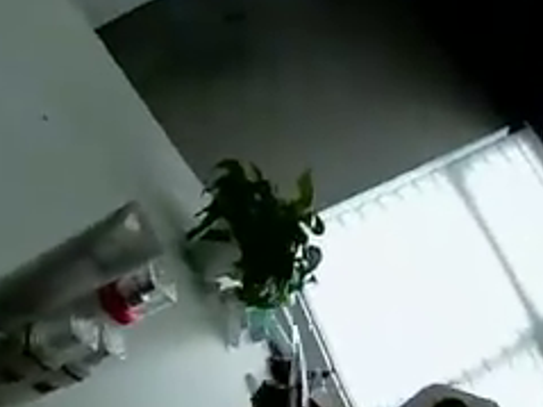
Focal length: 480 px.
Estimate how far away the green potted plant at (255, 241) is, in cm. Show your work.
Real size ≈ 33.5 cm
Endpoints: (245, 305), (266, 177)
Size in pixels = √((266 - 245)² + (305 - 177)²) = 130 px
Depth = focal length × real size / size in pixels = 480 × 33.5 / 130 = 123.7 cm
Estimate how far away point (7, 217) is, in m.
0.447
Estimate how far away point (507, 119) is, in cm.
288.3
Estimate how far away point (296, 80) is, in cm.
319.2
